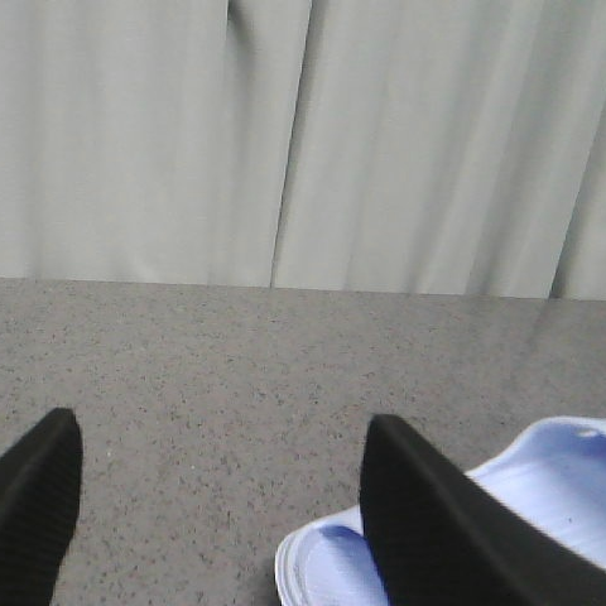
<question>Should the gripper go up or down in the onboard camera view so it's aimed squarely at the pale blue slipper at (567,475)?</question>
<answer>Down.</answer>
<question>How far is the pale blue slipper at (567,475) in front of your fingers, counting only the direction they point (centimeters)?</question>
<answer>Around 19.7 cm.</answer>
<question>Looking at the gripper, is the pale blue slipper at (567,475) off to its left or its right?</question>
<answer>Right.</answer>
